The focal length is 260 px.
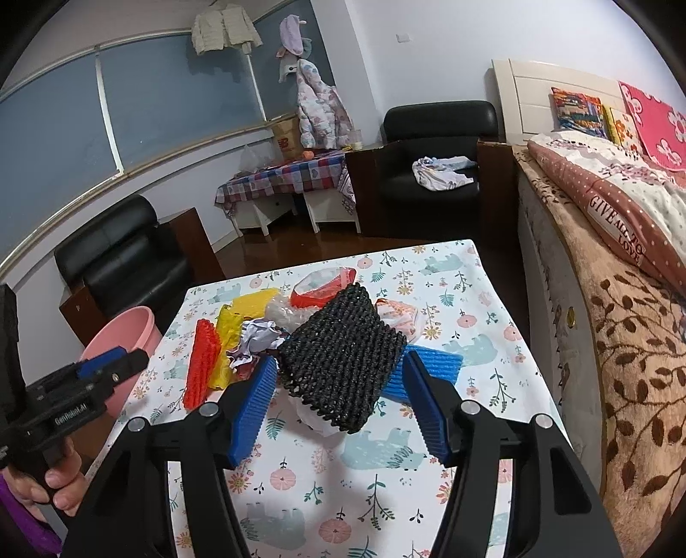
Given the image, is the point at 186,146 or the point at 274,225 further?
the point at 274,225

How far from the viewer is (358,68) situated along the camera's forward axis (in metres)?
1.45

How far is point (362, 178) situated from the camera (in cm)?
138.7

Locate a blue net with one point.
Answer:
[428, 368]

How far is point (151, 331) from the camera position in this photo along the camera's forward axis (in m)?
0.35

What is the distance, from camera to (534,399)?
16.7cm

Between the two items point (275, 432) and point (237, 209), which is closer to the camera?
point (275, 432)

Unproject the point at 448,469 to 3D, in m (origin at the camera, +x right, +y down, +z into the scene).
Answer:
(0.080, 0.132, 0.151)

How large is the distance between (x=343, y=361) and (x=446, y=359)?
0.09 m

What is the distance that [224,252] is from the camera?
2088 millimetres

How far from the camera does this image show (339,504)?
14.7cm

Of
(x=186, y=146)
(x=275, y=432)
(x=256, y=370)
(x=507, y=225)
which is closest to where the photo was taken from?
(x=256, y=370)

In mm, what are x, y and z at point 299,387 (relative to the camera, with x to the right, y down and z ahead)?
(-27, 63, 163)

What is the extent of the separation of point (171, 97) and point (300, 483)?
2503 mm

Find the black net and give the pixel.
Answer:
(343, 356)

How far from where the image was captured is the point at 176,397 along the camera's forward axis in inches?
10.49

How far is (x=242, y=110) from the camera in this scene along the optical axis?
79.52 inches

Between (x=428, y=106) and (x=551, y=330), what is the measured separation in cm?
167.5

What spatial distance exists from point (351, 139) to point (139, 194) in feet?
5.12
